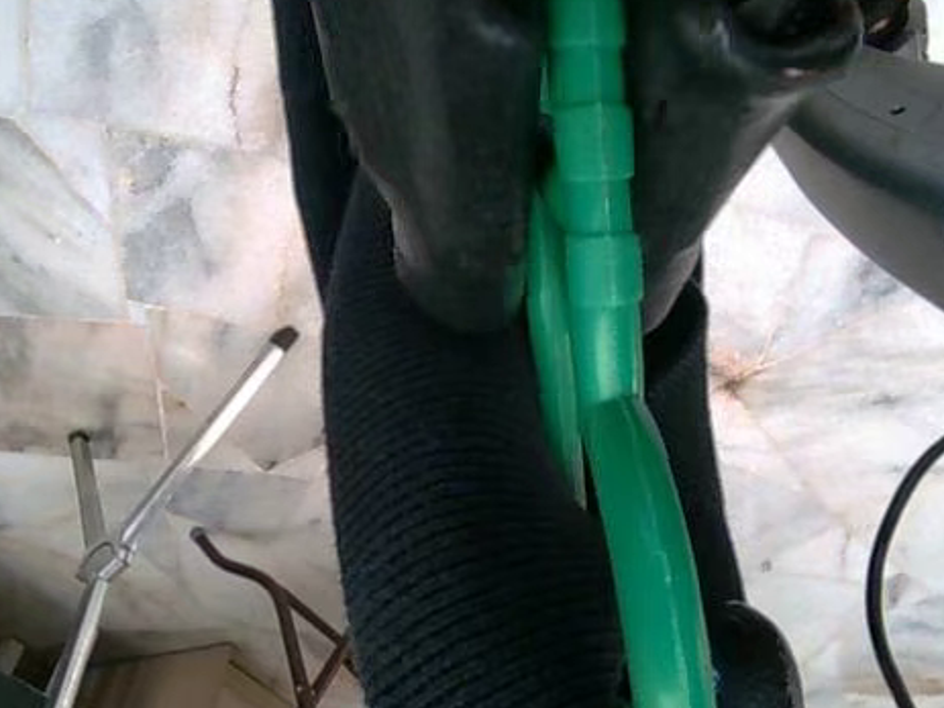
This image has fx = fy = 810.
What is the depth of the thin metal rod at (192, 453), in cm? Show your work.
Physical size ≈ 34.8 cm
Endpoints: (121, 544), (290, 329)
Size in the image = sqrt((290 - 121)^2 + (544 - 329)^2) = 273 px
Depth = focal length * physical size / size in the image = 810 * 34.8 / 273 = 103.3 cm
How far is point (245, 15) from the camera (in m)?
0.804
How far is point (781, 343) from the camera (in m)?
1.021
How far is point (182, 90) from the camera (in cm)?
86.1
